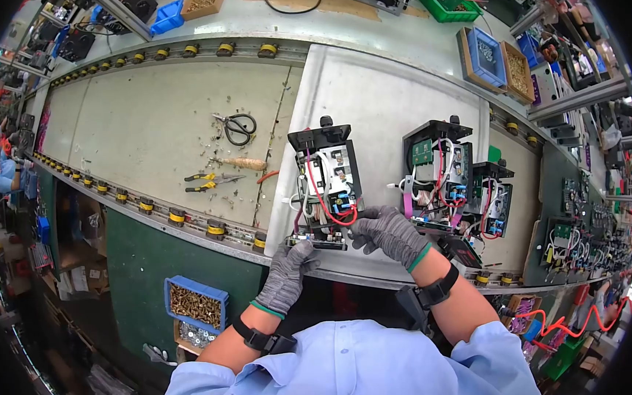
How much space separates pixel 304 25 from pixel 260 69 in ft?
0.641

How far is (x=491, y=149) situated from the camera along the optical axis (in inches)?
23.76

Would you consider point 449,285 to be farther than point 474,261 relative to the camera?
No

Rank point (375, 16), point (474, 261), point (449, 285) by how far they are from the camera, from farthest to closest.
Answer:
point (375, 16) → point (474, 261) → point (449, 285)

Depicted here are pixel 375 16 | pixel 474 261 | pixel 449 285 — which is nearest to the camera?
pixel 449 285

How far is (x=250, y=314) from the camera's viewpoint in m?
0.345

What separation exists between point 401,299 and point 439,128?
1.064ft

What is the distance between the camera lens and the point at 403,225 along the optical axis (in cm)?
34.0

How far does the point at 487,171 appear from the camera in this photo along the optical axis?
403 mm

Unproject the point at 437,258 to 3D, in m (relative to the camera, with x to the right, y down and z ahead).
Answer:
(0.191, 0.096, 0.307)

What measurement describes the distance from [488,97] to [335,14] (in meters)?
0.552

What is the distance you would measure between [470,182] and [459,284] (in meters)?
0.222

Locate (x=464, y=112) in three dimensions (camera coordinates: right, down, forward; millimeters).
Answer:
(446, -252, 531)

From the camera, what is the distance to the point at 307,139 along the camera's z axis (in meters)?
0.387

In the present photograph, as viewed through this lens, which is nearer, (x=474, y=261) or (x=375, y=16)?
(x=474, y=261)

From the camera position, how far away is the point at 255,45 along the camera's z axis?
56.5cm

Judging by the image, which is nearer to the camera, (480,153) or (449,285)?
(449,285)

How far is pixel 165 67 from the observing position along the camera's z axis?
605 millimetres

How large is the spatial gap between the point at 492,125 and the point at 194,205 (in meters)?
0.997

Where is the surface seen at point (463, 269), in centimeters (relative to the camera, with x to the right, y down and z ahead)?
(44.4, 21.9, 54.6)

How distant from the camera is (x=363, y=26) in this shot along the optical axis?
520 mm

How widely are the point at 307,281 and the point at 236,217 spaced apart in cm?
30.7

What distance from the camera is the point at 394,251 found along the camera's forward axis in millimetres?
342
